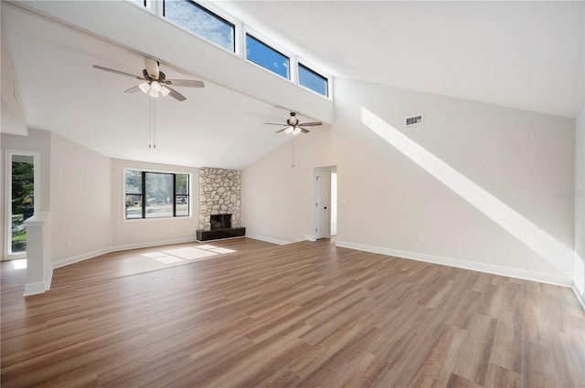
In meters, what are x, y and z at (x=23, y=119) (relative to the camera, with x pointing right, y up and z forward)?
(-4.41, 1.23, 4.01)

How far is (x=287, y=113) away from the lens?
6203 millimetres

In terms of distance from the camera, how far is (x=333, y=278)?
3.99 m

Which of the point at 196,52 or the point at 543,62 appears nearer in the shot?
the point at 543,62

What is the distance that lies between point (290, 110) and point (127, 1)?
330 centimetres

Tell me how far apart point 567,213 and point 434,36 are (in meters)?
3.54

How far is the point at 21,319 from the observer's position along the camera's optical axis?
8.87 feet

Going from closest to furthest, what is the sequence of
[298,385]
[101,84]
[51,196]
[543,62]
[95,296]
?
[298,385] → [543,62] → [95,296] → [101,84] → [51,196]

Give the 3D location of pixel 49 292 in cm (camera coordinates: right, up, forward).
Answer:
(-347, -141, 350)

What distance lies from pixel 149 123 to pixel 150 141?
93 centimetres

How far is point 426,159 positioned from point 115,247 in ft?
27.4

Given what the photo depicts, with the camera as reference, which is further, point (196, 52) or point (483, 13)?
point (196, 52)

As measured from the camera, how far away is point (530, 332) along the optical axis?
249 centimetres

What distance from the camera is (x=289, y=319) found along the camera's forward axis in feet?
8.90

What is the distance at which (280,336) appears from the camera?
7.81 ft

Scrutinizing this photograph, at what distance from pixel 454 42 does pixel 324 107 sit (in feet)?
12.7

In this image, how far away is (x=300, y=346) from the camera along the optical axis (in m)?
2.22

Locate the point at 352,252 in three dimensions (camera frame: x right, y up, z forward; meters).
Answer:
(1.42, -1.38, 5.79)

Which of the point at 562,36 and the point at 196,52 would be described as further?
the point at 196,52

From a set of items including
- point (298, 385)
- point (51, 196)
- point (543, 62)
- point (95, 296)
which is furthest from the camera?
point (51, 196)

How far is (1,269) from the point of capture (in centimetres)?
469

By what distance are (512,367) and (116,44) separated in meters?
5.40

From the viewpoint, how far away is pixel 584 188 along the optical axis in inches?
129
